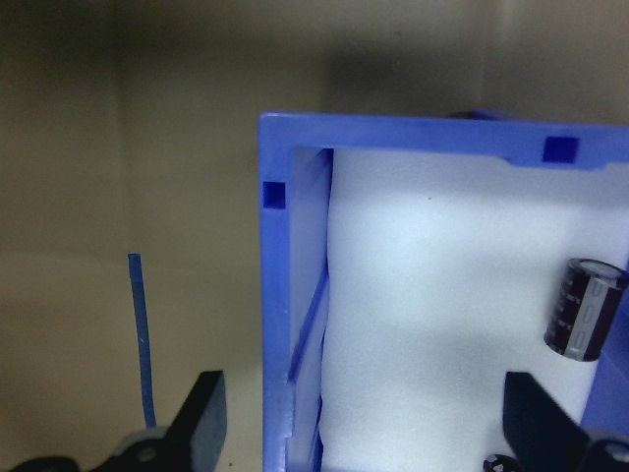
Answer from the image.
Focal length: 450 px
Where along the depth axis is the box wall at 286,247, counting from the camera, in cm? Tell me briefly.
Estimated at 17.0cm.
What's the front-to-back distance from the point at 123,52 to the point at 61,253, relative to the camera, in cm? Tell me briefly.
5.2cm, approximately.
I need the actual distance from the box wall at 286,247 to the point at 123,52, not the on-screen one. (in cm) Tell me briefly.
Looks like 20.9cm.
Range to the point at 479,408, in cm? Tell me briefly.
Roughly 30.6cm.
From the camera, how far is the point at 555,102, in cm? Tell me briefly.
That's 26.7cm.
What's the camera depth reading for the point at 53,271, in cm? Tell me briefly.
35.2cm or so.
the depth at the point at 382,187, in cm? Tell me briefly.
The point at 382,187 sits about 26.9cm away.
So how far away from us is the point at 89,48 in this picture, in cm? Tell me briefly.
The point at 89,48 sits about 29.6cm away.
